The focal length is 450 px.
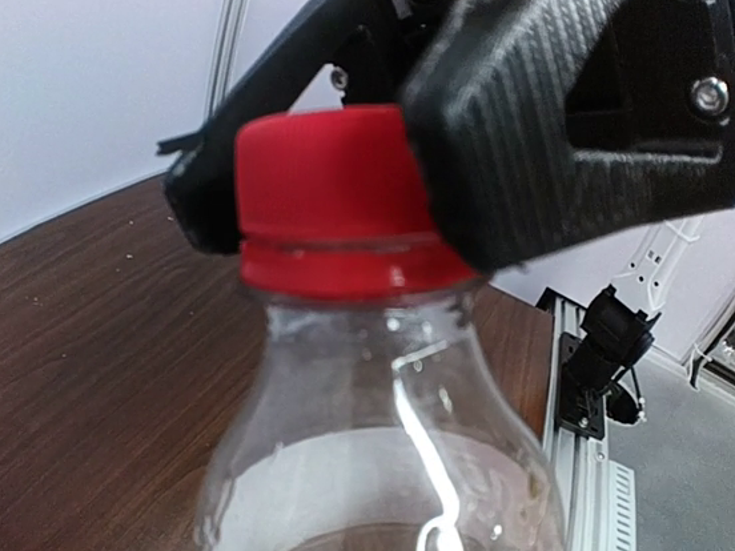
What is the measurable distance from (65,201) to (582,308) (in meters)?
0.873

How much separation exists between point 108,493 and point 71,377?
0.128m

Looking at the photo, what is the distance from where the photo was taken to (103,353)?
38.2 centimetres

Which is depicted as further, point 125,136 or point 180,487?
point 125,136

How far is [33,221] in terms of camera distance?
0.515 meters

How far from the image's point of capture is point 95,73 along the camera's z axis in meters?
0.530

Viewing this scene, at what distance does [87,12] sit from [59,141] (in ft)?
0.615

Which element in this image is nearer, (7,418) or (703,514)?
(7,418)

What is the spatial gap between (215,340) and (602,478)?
1.478ft

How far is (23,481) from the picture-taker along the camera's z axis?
0.825ft

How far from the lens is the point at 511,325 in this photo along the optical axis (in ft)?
2.041

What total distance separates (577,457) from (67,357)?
54.7cm

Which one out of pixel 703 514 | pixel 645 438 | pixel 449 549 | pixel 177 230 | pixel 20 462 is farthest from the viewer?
pixel 177 230

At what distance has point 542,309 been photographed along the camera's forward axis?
2.434 feet

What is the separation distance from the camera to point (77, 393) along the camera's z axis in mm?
336

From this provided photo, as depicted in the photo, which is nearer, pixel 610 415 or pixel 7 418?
pixel 7 418

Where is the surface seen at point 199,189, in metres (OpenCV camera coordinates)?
(-0.026, -0.014, 0.066)

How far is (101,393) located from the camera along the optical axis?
1.138ft

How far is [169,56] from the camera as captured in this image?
0.653 meters

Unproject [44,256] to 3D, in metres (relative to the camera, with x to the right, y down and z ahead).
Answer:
(-0.407, -0.030, 0.466)

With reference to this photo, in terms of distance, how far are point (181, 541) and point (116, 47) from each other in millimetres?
646

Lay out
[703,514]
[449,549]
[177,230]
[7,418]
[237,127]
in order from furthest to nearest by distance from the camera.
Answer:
1. [177,230]
2. [703,514]
3. [7,418]
4. [237,127]
5. [449,549]

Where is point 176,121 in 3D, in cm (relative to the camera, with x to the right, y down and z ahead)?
(-34.9, -28.5, 74.1)
